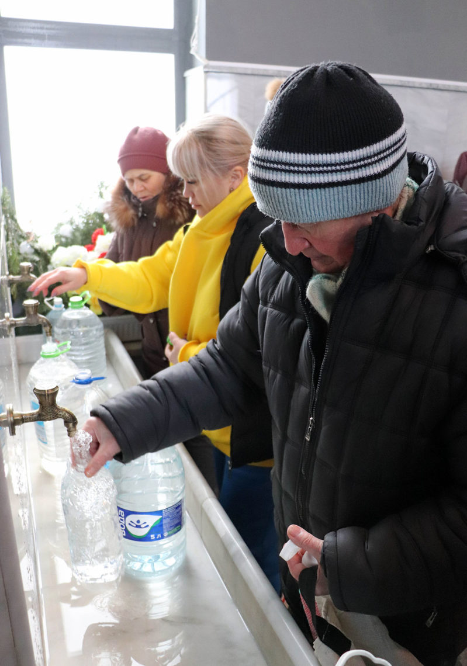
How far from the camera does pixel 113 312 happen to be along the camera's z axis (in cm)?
249

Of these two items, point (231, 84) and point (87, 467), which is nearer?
point (87, 467)

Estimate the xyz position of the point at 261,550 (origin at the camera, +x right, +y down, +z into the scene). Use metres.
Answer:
(0.08, 0.66, 1.72)

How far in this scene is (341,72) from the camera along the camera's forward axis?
85 centimetres

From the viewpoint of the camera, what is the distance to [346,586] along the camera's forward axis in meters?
0.88

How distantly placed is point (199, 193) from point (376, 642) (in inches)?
49.9

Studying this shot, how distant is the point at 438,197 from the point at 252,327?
493mm

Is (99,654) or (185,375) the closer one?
(99,654)

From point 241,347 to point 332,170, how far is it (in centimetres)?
53

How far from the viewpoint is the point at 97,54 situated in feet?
12.3

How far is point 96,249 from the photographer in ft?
8.74

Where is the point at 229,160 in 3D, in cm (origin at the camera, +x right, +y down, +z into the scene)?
(-1, -51, 168)

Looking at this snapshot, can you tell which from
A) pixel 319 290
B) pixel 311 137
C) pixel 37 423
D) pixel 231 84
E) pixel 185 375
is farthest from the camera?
pixel 231 84

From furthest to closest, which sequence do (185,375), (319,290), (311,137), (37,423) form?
(37,423), (185,375), (319,290), (311,137)

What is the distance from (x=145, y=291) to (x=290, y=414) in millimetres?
1200

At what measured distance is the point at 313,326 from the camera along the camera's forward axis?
1.00 meters

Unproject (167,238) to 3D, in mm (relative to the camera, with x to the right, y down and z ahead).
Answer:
(-278, -399, 2387)

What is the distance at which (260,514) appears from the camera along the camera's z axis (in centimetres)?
169

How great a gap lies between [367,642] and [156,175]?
1937 mm

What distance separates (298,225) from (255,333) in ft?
1.18

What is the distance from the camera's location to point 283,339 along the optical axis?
1.09 m

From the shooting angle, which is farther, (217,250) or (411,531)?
(217,250)

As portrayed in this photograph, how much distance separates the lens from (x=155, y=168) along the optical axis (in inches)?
93.4
